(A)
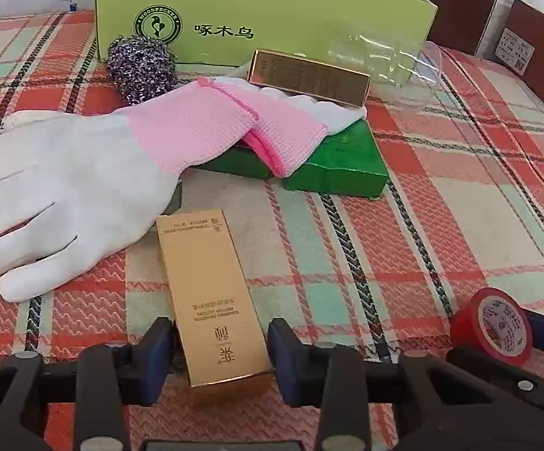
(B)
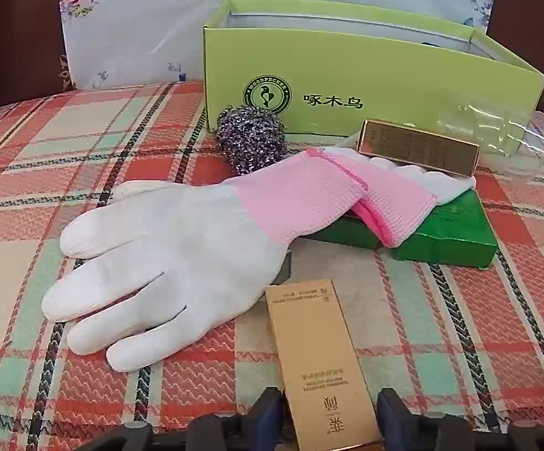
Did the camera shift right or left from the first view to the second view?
left
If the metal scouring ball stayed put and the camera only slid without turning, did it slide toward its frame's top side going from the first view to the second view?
yes
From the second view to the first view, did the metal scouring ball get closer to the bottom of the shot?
no
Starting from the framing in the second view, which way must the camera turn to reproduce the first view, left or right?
right
